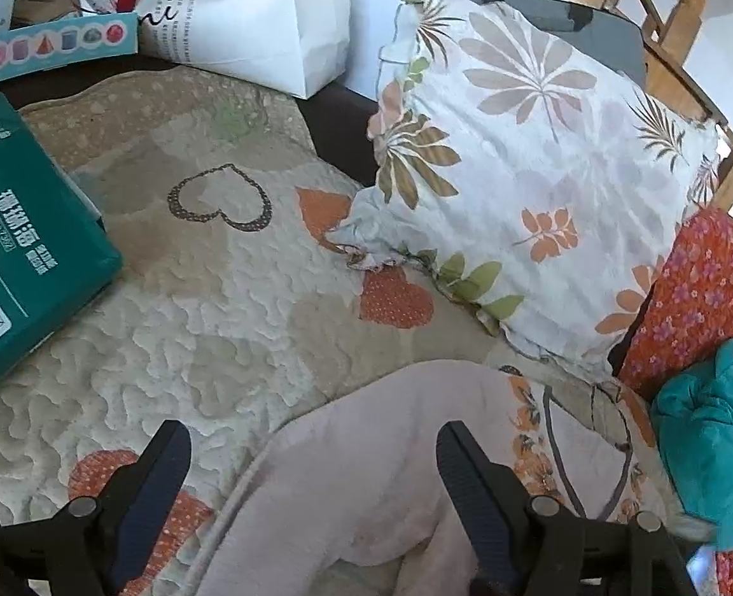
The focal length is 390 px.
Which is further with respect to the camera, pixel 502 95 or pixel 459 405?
pixel 502 95

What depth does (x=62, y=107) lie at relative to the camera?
267 millimetres

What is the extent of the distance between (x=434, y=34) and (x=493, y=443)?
464mm

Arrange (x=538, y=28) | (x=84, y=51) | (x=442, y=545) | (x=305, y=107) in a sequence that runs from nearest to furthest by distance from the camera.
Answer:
(x=442, y=545) → (x=84, y=51) → (x=538, y=28) → (x=305, y=107)

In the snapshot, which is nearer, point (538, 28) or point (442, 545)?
point (442, 545)

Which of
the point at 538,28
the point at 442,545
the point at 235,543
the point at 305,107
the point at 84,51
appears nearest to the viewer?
the point at 235,543

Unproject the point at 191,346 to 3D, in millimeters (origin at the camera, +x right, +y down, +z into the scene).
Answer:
(-123, 33, 255)

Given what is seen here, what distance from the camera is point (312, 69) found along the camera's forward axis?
0.48 metres

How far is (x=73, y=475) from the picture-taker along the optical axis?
15.5 cm

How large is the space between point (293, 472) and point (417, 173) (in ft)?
1.08

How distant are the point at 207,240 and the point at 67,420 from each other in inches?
7.87

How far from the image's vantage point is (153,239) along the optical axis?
0.29 metres

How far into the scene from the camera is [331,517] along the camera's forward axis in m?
0.22

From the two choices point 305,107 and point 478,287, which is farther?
point 305,107

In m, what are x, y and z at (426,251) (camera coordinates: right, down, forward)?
(0.066, -0.051, 0.424)

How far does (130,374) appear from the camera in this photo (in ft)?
0.70

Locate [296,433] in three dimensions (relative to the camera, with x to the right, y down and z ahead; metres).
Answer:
(-0.046, 0.092, 0.251)

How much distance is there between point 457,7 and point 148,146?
0.41 meters

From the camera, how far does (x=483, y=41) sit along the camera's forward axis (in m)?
0.39

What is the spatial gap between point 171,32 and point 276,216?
286 mm

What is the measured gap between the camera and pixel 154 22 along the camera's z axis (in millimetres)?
336

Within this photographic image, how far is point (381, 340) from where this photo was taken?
351mm

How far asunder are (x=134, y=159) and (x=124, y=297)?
19.3 centimetres
